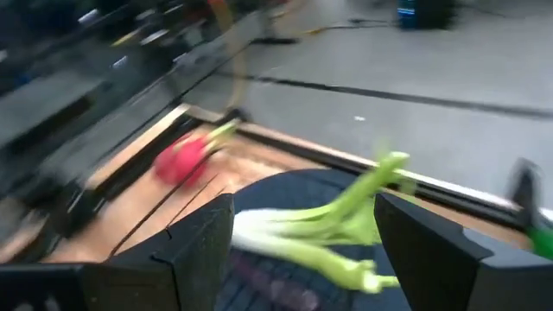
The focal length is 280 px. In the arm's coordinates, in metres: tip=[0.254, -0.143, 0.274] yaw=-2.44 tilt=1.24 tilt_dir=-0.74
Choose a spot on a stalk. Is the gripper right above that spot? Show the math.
Stalk: pixel (322, 230)
Spot straight below the gripper: below the image
Gap right in the image ~ -0.045 m
Gap up in the image ~ 0.162 m
Image right, in the arm's axes = (cos(yaw), sin(yaw)) = (cos(-2.44), sin(-2.44)) = (-0.764, -0.645)
Image up, in the arm's axes = (-sin(yaw), cos(yaw)) = (0.645, -0.764)
Move = gap right * image right + gap up * image up = -0.045 * (-0.764, -0.645) + 0.162 * (0.645, -0.764) = (0.139, -0.095) m
Target = tip + move = (0.254, -0.143) + (0.139, -0.095) = (0.393, -0.238) m
Length of the move = sqrt(0.139**2 + (-0.095)**2) = 0.168 m
Lined up (within 0.02 m)? 0.168 >= 0.02, so no
